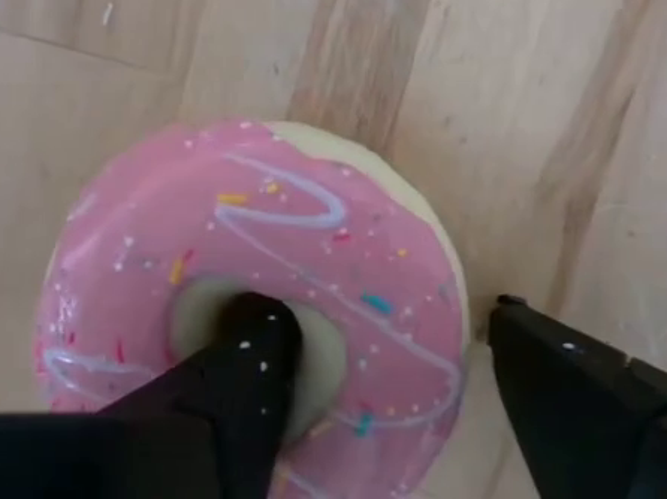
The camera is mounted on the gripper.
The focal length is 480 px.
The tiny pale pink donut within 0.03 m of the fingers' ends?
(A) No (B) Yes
A
